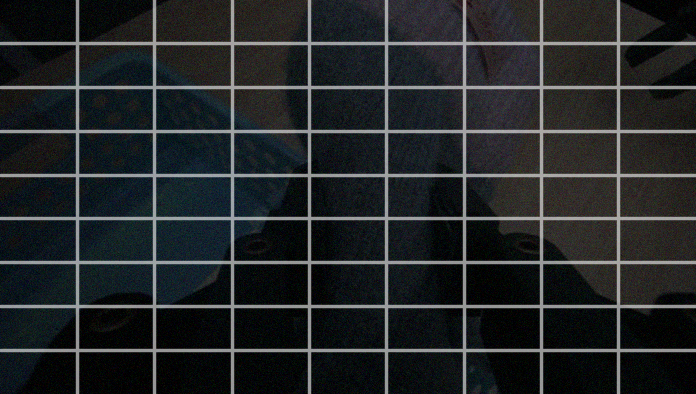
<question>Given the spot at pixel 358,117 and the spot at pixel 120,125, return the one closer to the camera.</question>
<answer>The spot at pixel 358,117, it seems.</answer>
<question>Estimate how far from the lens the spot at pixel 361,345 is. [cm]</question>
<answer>I'd estimate 8cm.</answer>
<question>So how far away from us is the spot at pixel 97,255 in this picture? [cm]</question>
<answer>Maybe 25cm.</answer>
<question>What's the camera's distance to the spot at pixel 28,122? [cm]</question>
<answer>Depth: 19cm.</answer>
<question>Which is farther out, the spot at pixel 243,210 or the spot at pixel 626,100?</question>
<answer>That would be the spot at pixel 626,100.</answer>
